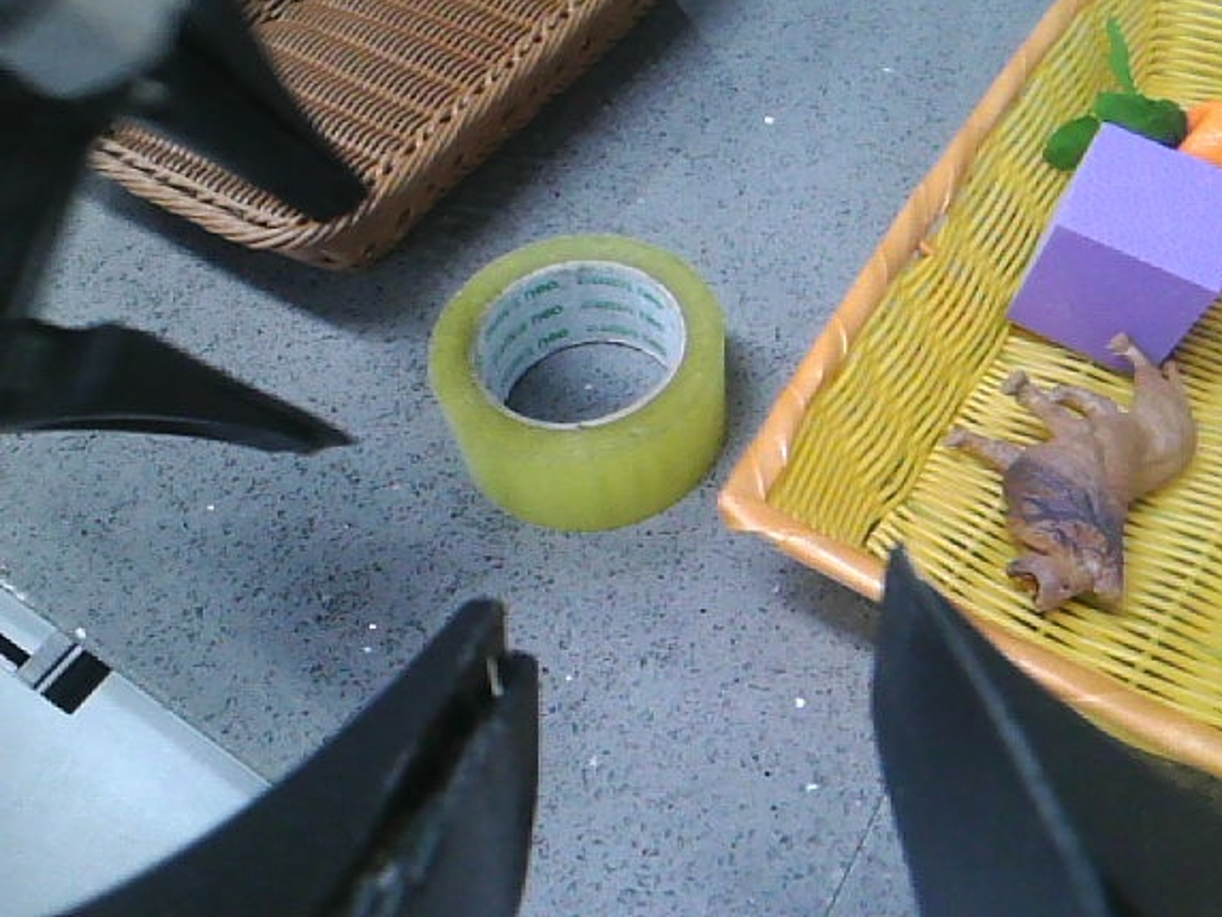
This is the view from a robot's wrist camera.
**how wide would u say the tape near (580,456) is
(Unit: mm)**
~108 millimetres

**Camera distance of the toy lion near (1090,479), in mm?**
~346 millimetres

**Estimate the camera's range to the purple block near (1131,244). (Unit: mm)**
~373 millimetres

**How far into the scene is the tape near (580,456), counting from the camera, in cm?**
~36.3 centimetres

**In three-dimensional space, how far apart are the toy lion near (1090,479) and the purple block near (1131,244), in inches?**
~3.5 inches

